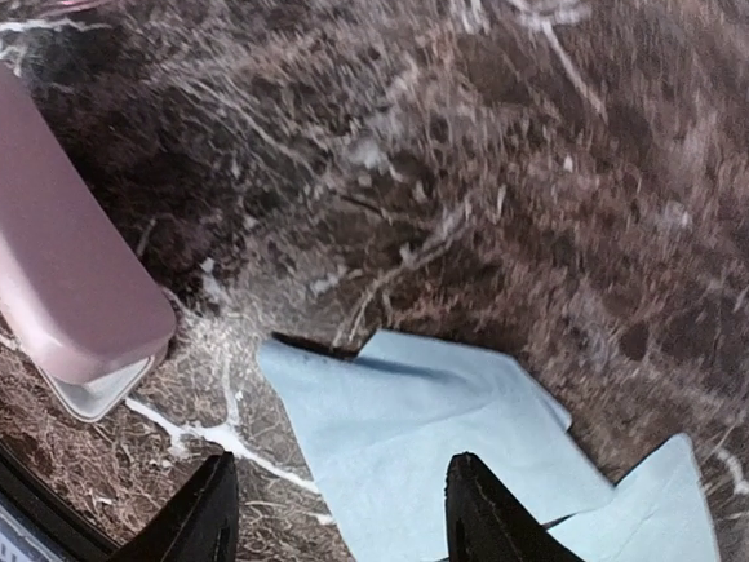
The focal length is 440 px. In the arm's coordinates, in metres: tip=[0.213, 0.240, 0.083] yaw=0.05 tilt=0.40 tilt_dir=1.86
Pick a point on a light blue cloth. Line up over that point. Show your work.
Light blue cloth: pixel (380, 420)
Going straight down, the gripper lands at: (361, 379)
Error right in the picture ≈ 0.008 m
Error up in the picture ≈ -0.018 m
Picture right, in the arm's axes = (cos(yaw), sin(yaw)) = (cos(0.05), sin(0.05)) = (0.999, 0.050)
Picture up, in the arm's axes = (-sin(yaw), cos(yaw)) = (-0.050, 0.999)
Move = error right × picture right + error up × picture up = 0.008 × (0.999, 0.050) + (-0.018) × (-0.050, 0.999) = (0.009, -0.018) m
New position = tip + move = (0.213, 0.240) + (0.009, -0.018) = (0.222, 0.222) m
Length of the move = √(0.009² + (-0.018)²) = 0.02012 m
Lined up to begin with (within 0.02 m)? 0.02012 ≥ 0.02, so no
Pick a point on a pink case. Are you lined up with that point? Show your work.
Pink case: pixel (84, 309)
Going straight down, the gripper lands at: (361, 379)
Error right in the picture ≈ -0.070 m
Error up in the picture ≈ 0.037 m
Picture right, in the arm's axes = (cos(yaw), sin(yaw)) = (cos(0.05), sin(0.05)) = (0.999, 0.050)
Picture up, in the arm's axes = (-sin(yaw), cos(yaw)) = (-0.050, 0.999)
Move = error right × picture right + error up × picture up = -0.070 × (0.999, 0.050) + 0.037 × (-0.050, 0.999) = (-0.072, 0.033) m
New position = tip + move = (0.213, 0.240) + (-0.072, 0.033) = (0.141, 0.273) m
Length of the move = √((-0.072)² + 0.033²) = 0.079 m
Lined up (within 0.02 m)? 0.079 ≥ 0.02, so no
